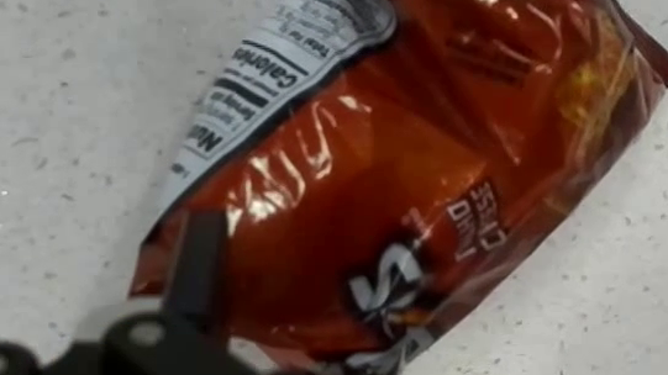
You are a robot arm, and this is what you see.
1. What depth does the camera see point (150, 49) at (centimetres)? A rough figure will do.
I'd say 22 cm.
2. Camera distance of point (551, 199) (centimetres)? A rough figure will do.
16 cm.
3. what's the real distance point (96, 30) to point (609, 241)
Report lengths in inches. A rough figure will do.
It comes to 7 in.
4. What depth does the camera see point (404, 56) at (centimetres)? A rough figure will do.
It's 16 cm away.
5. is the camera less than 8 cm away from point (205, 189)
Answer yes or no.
no
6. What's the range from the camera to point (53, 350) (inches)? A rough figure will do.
Roughly 10 in.
